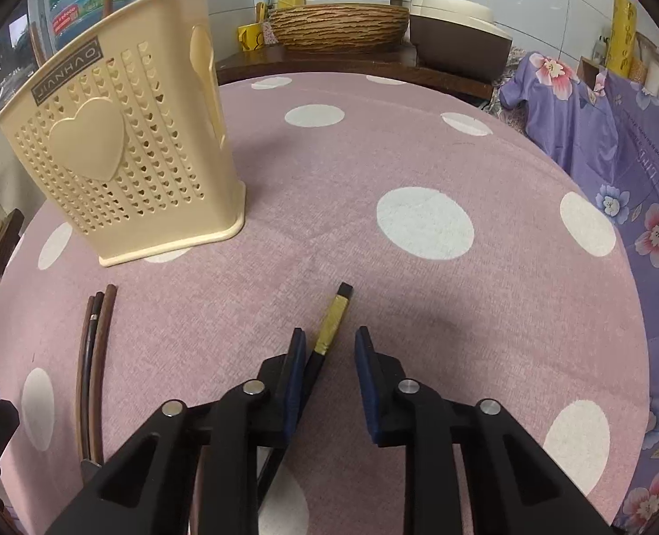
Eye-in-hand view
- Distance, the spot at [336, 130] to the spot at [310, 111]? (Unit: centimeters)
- 6.5 cm
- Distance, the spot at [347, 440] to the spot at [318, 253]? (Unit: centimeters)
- 10.5 cm
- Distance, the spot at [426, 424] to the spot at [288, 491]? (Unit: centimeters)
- 7.7 cm
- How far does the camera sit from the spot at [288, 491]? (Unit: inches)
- 3.5 in
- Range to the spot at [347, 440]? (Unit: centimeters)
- 10.2 cm
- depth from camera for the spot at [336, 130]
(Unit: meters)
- 0.253 m
